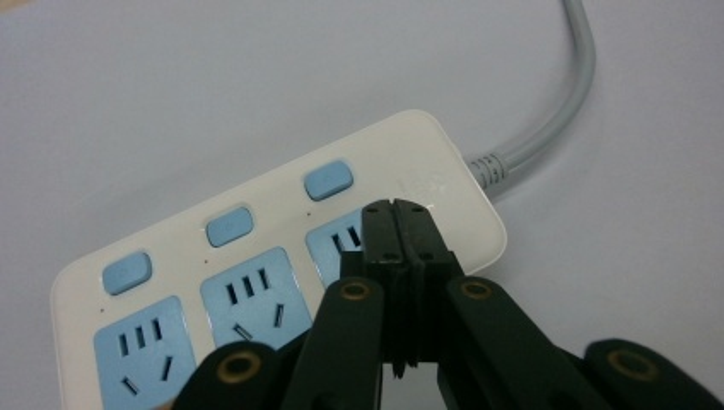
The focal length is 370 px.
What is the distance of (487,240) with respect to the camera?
0.425ft

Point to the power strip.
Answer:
(171, 263)

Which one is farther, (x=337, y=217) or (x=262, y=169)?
(x=262, y=169)

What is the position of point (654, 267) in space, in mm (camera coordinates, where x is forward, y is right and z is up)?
(149, 119, -25)

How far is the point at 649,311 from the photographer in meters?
0.144

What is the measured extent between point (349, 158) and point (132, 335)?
10.2cm

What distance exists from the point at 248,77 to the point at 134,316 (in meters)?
0.134

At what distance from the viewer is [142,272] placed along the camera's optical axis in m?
0.138

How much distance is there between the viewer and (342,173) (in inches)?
5.66

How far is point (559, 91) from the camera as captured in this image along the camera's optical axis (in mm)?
181

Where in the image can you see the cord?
(547, 132)

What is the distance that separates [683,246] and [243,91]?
21.9cm

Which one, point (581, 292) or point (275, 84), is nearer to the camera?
point (581, 292)

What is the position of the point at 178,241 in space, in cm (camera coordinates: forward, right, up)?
(14.3, -7.1, -1.4)

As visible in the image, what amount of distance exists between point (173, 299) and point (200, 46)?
156 millimetres

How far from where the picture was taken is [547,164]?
6.67 inches

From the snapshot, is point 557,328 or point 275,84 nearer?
point 557,328

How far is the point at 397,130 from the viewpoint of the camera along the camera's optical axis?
0.491ft

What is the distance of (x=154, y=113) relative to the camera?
205mm
